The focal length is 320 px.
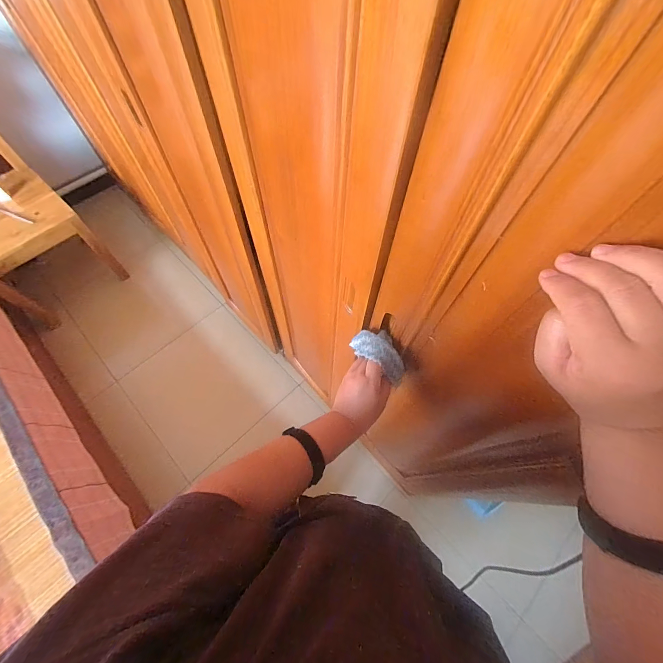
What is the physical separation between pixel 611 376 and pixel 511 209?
5.72 inches

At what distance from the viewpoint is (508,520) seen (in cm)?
137.3

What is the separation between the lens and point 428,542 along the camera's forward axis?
149.8cm

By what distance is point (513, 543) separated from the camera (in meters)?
1.342

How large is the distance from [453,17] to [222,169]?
0.586 m

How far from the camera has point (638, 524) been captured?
0.219 metres

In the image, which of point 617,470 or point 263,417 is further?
point 263,417

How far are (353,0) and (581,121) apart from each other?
183mm

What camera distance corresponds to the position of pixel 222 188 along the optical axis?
2.453ft

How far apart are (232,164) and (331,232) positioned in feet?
1.017

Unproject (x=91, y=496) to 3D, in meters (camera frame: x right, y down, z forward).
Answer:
(-0.791, 0.542, 1.059)

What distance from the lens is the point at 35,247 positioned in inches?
62.68

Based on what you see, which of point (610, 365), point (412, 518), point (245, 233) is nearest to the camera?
point (610, 365)

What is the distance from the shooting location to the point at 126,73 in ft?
2.425

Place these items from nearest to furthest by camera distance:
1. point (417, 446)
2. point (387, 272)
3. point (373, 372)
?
point (387, 272) → point (373, 372) → point (417, 446)

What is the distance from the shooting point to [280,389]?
1705 mm

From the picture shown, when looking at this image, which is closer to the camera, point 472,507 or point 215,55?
point 215,55

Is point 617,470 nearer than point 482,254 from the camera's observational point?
Yes

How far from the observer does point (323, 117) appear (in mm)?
356

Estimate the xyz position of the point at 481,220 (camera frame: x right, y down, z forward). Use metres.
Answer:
(0.129, -0.095, 0.277)

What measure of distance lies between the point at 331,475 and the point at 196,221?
50.27 inches

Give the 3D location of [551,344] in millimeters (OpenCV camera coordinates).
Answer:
(152, 9, 223)

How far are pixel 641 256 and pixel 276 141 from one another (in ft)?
1.454
